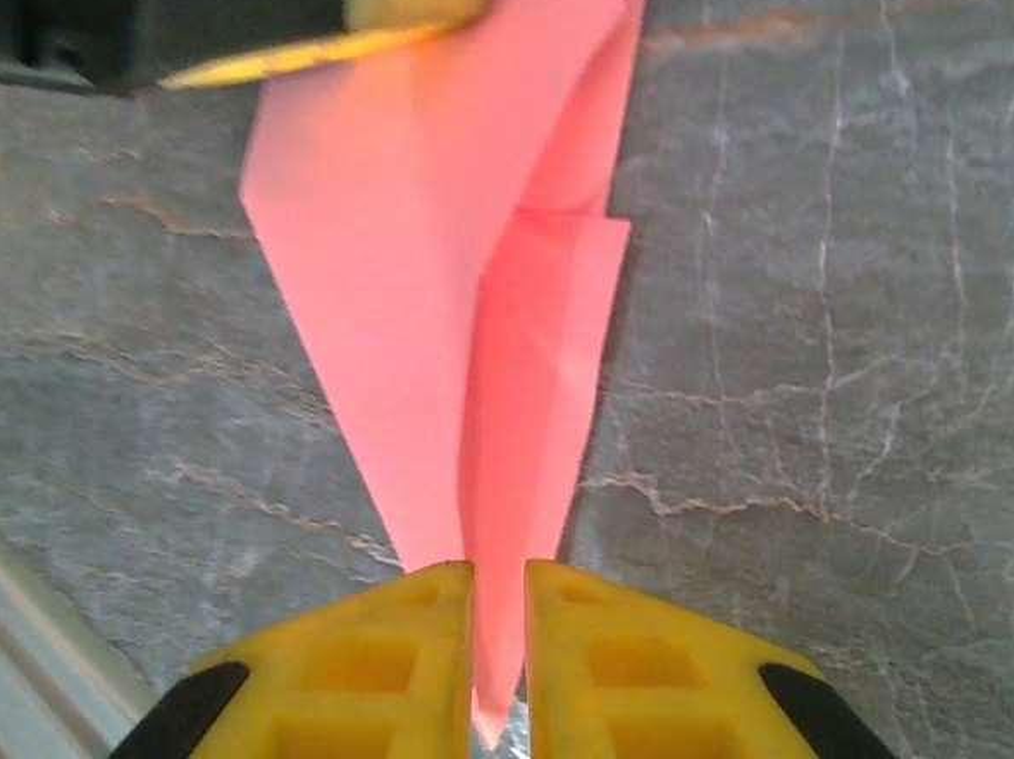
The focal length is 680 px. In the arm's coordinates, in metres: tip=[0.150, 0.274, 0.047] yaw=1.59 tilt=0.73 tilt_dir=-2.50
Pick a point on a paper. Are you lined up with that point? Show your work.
Paper: pixel (429, 181)
Going straight down, the gripper lands at: (589, 551)
Gap right in the image ~ -0.035 m
Gap up in the image ~ 0.076 m
Image right, in the arm's axes = (cos(yaw), sin(yaw)) = (cos(1.59), sin(1.59)) = (-0.019, 1.000)
Image up, in the arm's axes = (-sin(yaw), cos(yaw)) = (-1.000, -0.019)
Move = gap right * image right + gap up * image up = -0.035 * (-0.019, 1.000) + 0.076 * (-1.000, -0.019) = (-0.075, -0.036) m
Goal = tip + move = (0.150, 0.274) + (-0.075, -0.036) = (0.075, 0.238) m
Distance to move = sqrt((-0.075)**2 + (-0.036)**2) = 0.083 m
Lined up (within 0.02 m)? 0.083 >= 0.02, so no
